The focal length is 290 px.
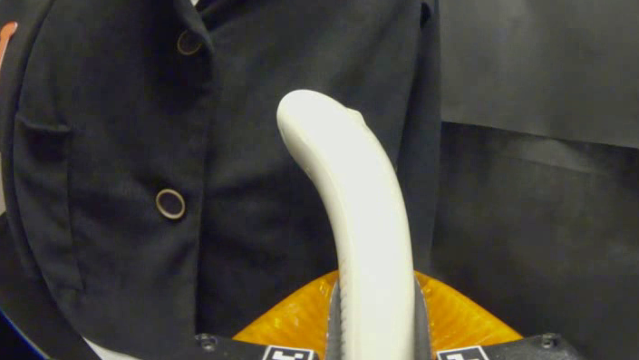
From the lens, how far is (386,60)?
240 millimetres

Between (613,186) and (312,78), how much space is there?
1.318 ft

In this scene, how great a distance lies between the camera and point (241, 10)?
18.7cm

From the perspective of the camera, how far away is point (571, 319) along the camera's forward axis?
267 mm

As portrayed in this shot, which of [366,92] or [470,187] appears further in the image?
[470,187]

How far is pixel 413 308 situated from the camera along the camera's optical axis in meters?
0.100

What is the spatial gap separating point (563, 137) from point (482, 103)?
0.549 feet

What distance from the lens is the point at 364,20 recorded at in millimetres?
219

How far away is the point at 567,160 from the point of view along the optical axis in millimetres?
301

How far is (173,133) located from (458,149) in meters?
0.477

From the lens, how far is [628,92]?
0.625ft

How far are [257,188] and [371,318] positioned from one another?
0.150 metres

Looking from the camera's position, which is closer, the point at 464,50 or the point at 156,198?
the point at 156,198

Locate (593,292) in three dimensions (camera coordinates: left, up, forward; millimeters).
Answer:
(-371, -207, 245)

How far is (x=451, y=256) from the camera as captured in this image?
0.518m

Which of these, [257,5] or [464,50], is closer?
[257,5]

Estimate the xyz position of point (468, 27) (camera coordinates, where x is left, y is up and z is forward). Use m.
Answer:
(-0.283, 0.352, 0.452)

